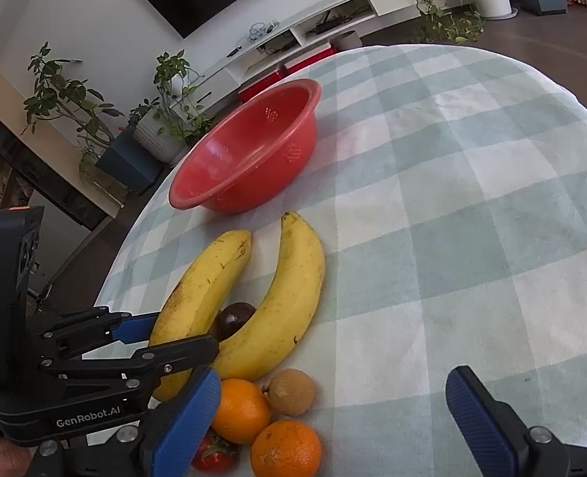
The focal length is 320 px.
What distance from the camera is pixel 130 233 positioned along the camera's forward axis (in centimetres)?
53.6

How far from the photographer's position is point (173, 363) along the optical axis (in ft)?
0.521

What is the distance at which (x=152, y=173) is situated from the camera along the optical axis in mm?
2514

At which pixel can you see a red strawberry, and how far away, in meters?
(213, 455), 0.150 meters

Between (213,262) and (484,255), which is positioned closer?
(484,255)

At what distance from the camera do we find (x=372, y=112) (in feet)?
1.015

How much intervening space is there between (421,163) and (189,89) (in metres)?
2.106

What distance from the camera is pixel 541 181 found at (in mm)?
152

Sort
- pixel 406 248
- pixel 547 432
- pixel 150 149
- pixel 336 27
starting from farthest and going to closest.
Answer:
pixel 150 149, pixel 336 27, pixel 406 248, pixel 547 432

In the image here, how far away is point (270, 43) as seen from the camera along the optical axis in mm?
1956

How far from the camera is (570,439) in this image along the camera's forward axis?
0.071 meters

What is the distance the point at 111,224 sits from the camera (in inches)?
114.13

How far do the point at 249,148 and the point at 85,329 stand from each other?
11.55 inches

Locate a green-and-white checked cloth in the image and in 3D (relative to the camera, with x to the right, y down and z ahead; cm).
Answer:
(486, 235), at (11.0, -0.5, 15.9)

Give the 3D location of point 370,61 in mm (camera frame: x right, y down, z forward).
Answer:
(104, -268, 409)

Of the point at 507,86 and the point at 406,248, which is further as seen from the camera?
the point at 507,86

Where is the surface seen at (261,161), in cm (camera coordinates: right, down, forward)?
(-2.6, -6.1, 24.4)

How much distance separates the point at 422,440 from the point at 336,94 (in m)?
0.396

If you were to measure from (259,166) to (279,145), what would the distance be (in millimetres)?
25
